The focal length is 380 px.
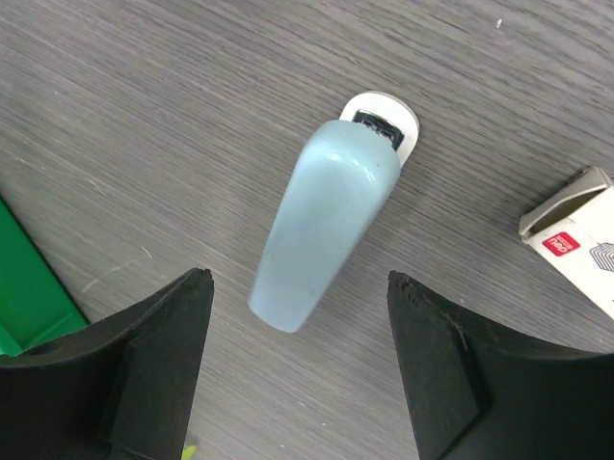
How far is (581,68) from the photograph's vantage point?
0.380 feet

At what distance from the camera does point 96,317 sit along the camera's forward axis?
0.983ft

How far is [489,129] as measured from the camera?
13.3 centimetres

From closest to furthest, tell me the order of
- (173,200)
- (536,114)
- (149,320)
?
(149,320), (536,114), (173,200)

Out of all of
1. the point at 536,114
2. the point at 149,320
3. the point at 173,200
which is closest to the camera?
the point at 149,320

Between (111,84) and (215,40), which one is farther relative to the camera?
(111,84)

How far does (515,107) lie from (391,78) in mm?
43

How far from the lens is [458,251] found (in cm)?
16.0

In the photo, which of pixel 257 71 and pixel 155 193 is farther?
pixel 155 193

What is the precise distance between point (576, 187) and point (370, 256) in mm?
85

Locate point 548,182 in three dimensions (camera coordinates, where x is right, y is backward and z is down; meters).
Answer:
(0.087, -0.135, -0.017)

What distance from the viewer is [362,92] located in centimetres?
14.3

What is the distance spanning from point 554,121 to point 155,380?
0.144 m

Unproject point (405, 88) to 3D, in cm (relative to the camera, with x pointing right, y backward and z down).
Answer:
(3.6, -13.7, -5.1)

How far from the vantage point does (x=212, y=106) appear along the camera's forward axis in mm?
170

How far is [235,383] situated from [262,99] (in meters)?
0.203

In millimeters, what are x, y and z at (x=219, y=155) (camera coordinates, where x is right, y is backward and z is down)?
(-42, -181, -35)

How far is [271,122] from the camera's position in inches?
6.43

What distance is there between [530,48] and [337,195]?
0.079 m

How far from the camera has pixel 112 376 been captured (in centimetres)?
7.1

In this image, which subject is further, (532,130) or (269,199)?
(269,199)

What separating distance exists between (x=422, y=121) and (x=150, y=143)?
134 millimetres

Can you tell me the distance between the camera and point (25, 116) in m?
0.218
